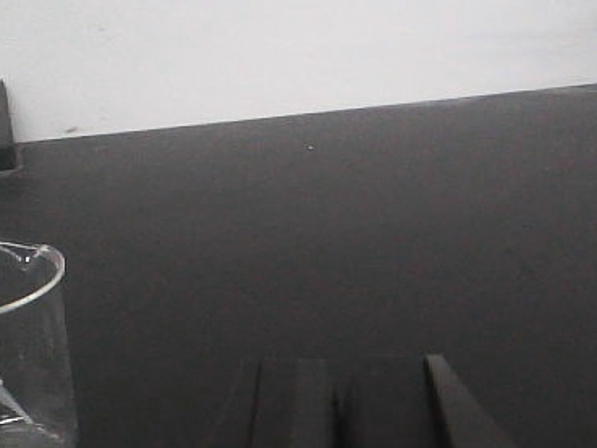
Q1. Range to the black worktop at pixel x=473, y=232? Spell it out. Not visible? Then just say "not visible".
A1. fifty-nine centimetres

